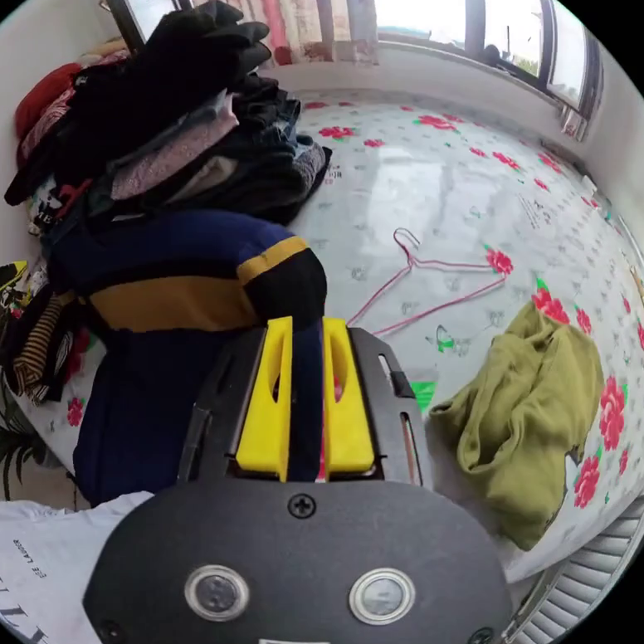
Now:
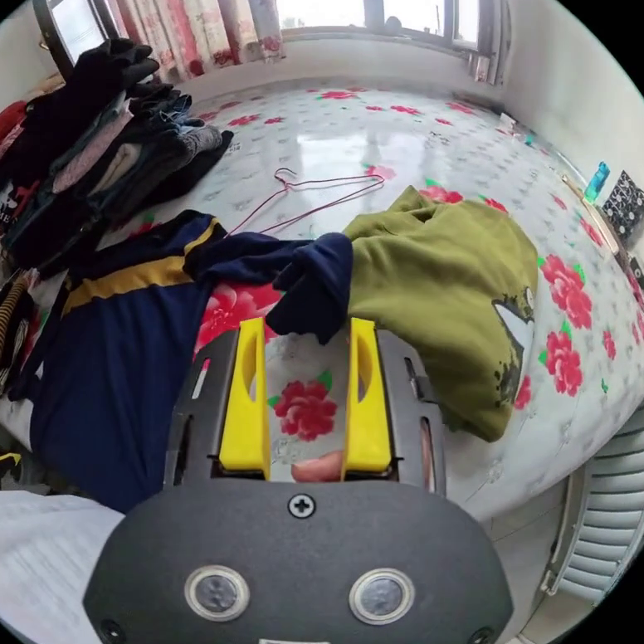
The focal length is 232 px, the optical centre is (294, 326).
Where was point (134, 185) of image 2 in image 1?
[219, 207]
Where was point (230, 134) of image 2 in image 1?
[328, 151]
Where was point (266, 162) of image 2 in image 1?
[377, 207]
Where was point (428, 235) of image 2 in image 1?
[548, 395]
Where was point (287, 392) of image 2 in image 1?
hidden
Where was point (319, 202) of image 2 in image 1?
[446, 294]
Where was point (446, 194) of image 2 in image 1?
[550, 300]
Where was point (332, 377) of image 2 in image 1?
hidden
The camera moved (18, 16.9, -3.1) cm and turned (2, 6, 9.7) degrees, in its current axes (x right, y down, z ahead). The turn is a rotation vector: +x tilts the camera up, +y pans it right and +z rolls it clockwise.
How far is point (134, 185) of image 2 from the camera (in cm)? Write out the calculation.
Same point in image 1: (219, 207)
Lens distortion: too large to triangulate
Depth by eye ≈ 46.7 cm
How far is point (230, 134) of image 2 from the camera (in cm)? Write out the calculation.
Same point in image 1: (328, 151)
Lens distortion: too large to triangulate
Depth by eye ≈ 64.1 cm
